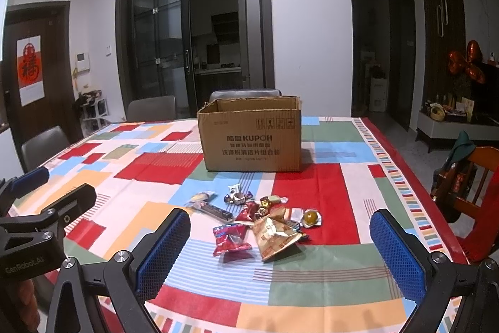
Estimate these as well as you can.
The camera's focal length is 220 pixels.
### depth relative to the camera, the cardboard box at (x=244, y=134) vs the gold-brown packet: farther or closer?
farther

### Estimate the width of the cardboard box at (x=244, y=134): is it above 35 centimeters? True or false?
false

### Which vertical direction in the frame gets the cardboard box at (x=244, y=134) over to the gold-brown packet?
down

